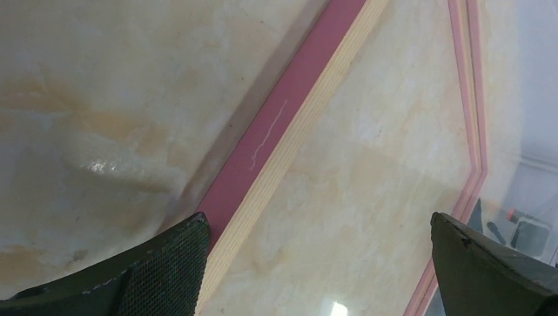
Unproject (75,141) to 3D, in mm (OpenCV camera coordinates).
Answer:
(-63, -5, 124)

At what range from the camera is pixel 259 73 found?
171 millimetres

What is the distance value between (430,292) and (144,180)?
0.465 metres

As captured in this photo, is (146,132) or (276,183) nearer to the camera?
(146,132)

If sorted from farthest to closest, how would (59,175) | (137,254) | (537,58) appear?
1. (537,58)
2. (59,175)
3. (137,254)

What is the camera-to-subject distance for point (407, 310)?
1.561 feet

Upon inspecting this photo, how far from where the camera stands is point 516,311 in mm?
76

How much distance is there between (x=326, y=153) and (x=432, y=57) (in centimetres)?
14.4

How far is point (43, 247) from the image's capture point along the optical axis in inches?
4.97

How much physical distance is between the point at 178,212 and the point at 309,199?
0.300 feet

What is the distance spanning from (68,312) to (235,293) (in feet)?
0.470

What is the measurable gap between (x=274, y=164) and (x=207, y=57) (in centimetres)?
5.1

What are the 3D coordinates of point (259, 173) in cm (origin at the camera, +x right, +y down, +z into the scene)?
(-0.8, 0.7, 16.0)

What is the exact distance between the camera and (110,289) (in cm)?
8.2

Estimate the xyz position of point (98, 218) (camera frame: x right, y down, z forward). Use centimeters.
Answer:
(-6.2, 2.1, 13.6)

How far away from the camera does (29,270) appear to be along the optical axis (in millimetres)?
125

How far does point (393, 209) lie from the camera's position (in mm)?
336

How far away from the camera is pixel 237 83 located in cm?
16.3

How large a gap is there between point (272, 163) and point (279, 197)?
4.7cm

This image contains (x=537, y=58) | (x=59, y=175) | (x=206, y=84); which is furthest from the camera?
(x=537, y=58)

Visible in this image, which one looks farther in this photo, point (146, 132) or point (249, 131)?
point (249, 131)

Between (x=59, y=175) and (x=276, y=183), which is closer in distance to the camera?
(x=59, y=175)

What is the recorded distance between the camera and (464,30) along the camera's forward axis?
1.038ft
